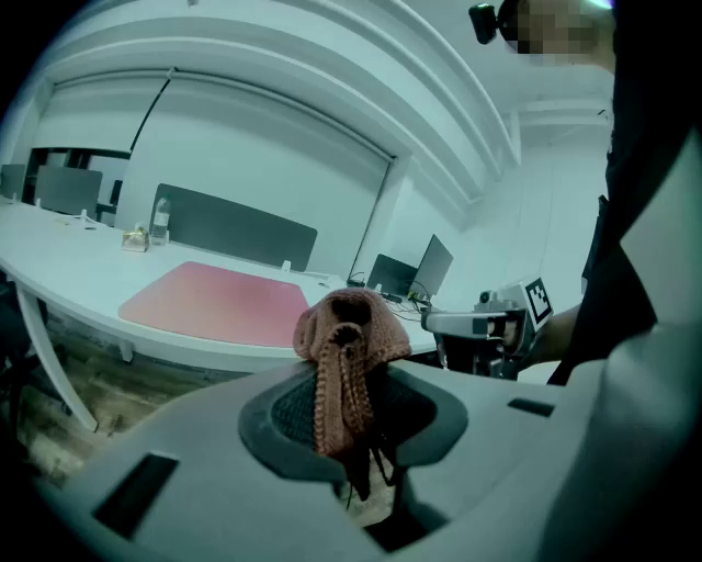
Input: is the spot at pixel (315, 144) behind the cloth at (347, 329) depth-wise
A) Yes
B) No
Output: A) Yes
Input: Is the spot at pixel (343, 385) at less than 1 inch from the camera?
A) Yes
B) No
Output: B) No
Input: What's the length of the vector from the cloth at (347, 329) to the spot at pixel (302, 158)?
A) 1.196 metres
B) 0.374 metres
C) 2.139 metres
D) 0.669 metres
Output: A) 1.196 metres
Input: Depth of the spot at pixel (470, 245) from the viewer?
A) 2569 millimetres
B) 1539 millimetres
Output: B) 1539 millimetres
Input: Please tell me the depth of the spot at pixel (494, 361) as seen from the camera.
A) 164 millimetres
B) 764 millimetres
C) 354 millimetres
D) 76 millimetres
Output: A) 164 millimetres
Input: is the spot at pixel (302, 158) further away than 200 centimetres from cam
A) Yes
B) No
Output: B) No
